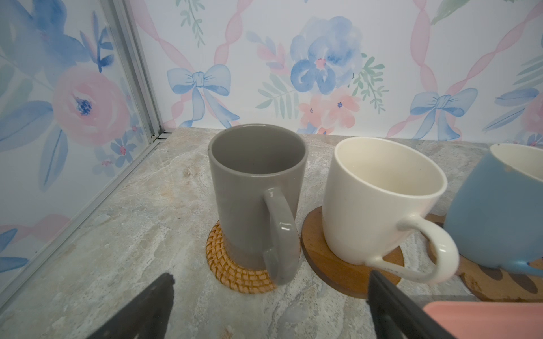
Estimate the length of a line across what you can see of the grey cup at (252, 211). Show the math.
Physical size ≈ 12.7 cm
Edges: (248, 268), (260, 124)
Apparent size = sqrt((260 - 248)^2 + (268 - 124)^2) = 144 px
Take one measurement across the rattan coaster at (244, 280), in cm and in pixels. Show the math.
Physical size ≈ 7.7 cm
Edges: (207, 239), (259, 293)
Apparent size = sqrt((259 - 207)^2 + (293 - 239)^2) = 75 px
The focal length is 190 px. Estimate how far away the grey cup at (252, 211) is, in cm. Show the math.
Distance = focal length * physical size / apparent size = 190 * 12.7 / 144 = 16.8 cm
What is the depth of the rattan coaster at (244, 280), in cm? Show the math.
Distance = focal length * physical size / apparent size = 190 * 7.7 / 75 = 19.5 cm
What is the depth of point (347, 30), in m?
0.369
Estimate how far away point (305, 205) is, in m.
0.267
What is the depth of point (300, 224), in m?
0.241
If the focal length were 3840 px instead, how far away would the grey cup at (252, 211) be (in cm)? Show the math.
Distance = focal length * physical size / apparent size = 3840 * 12.7 / 144 = 338.7 cm
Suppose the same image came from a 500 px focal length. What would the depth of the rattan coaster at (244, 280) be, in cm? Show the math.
Distance = focal length * physical size / apparent size = 500 * 7.7 / 75 = 51.3 cm
